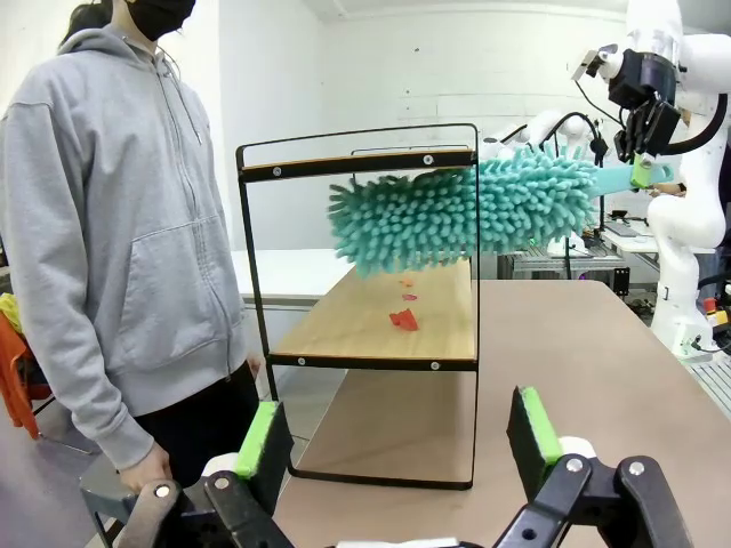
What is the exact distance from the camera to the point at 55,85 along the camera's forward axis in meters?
0.387

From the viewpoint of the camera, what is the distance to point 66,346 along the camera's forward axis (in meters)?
0.419

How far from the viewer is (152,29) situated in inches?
20.72

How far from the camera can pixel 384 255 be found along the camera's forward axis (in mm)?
399

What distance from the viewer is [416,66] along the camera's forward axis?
3241mm

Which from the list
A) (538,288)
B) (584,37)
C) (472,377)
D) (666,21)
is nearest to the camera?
(666,21)

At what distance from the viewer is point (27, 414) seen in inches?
57.93

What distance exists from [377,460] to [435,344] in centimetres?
17.6

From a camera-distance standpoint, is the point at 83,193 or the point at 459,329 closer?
the point at 459,329

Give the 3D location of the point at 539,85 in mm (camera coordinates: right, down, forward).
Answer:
(1519, -1708, 3126)

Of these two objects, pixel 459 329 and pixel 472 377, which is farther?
pixel 472 377

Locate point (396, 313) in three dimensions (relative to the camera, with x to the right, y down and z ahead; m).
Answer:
(0.036, 0.038, 0.480)

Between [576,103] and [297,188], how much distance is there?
8.305ft

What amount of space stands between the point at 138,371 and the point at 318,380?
5.912ft

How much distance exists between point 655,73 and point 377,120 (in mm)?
3255

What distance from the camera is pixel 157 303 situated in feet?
1.796

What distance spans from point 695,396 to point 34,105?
1.009 m

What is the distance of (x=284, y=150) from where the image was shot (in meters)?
2.533

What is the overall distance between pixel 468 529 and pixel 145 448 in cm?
43.4

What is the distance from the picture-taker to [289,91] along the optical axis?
2.603m

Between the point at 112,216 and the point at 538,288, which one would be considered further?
the point at 538,288

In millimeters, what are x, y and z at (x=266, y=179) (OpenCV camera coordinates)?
(-86, -87, 343)

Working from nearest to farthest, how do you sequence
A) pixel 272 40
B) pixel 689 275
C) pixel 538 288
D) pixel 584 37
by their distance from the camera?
pixel 689 275 → pixel 538 288 → pixel 272 40 → pixel 584 37
